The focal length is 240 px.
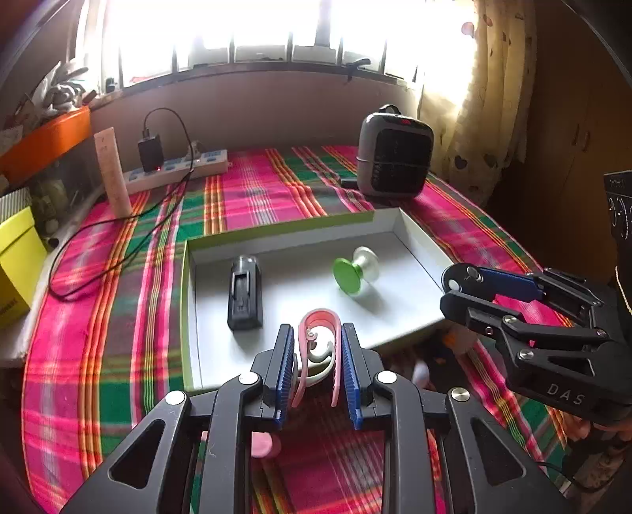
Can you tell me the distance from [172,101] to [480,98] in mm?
841

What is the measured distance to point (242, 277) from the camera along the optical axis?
0.197 m

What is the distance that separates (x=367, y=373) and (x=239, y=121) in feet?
1.935

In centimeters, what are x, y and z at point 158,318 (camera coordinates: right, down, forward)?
(-14.0, 4.4, 18.2)

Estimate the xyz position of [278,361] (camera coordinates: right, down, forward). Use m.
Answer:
(-0.014, 0.035, 0.087)

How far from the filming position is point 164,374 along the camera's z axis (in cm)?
14.9

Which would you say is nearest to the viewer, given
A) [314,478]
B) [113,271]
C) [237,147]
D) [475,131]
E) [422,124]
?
[314,478]

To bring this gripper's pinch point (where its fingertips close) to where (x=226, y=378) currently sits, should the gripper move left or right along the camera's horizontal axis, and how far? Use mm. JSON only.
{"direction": "left", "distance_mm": 64}

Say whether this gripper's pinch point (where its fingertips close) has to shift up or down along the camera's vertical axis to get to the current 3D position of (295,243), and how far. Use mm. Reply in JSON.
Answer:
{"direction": "up", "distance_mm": 61}

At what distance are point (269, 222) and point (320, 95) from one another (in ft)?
1.450

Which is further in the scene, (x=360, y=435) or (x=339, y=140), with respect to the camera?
(x=339, y=140)

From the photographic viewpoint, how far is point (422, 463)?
4.1 cm

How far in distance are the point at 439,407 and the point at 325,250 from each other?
0.208 metres

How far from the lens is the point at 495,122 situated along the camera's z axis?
0.537 metres

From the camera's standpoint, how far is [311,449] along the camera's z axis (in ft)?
0.414

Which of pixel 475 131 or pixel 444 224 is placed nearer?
pixel 444 224

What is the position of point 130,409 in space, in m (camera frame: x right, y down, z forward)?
(-0.142, 0.107, 0.121)

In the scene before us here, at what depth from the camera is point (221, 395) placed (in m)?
0.067

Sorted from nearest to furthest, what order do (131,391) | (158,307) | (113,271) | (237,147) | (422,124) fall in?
(131,391), (158,307), (113,271), (422,124), (237,147)

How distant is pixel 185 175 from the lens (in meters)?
0.371

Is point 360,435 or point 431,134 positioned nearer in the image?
point 360,435

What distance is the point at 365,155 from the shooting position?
1.034 ft

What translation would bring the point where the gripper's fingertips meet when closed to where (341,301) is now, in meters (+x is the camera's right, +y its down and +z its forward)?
(0.023, -0.006, 0.083)

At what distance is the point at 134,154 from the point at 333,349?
0.617 metres

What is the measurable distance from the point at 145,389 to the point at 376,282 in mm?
227

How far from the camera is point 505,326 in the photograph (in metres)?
0.091

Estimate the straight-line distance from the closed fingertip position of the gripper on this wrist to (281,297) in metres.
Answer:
0.087
